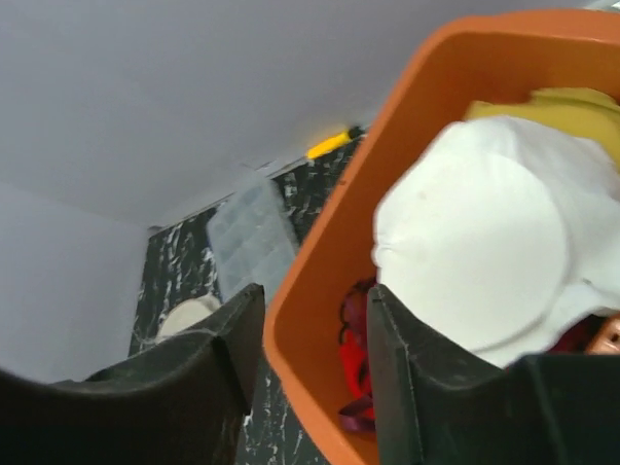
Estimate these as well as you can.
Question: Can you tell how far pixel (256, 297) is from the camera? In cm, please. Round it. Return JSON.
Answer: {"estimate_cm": 13}

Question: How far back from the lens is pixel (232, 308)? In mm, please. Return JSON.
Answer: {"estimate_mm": 117}

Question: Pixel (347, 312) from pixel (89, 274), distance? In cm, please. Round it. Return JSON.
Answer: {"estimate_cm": 65}

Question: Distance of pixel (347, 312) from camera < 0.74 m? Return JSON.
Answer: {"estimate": true}

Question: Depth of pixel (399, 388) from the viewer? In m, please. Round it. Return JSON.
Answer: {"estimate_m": 0.07}

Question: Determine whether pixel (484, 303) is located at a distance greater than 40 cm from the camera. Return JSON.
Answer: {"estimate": false}

